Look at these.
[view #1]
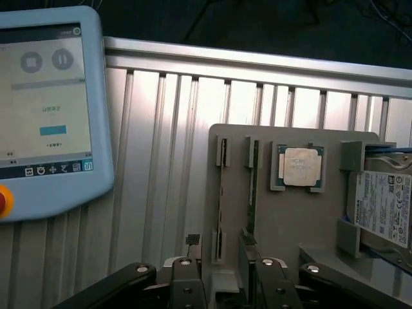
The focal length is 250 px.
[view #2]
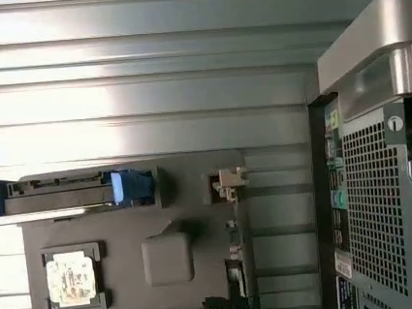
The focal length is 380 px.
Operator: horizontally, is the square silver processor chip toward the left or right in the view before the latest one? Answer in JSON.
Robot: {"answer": "right"}
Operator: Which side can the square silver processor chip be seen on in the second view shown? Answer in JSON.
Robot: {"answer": "left"}
